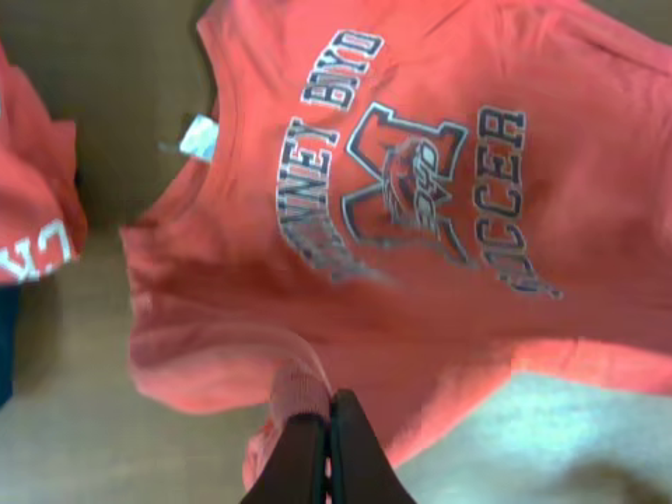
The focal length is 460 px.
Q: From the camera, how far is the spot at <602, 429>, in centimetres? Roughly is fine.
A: That's 44 cm.
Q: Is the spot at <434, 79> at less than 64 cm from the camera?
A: Yes.
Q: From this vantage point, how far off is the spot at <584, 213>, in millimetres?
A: That's 449 mm.
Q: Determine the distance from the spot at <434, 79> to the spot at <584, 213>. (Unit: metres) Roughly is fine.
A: ~0.20 m
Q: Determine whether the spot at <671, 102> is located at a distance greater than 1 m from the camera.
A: No.
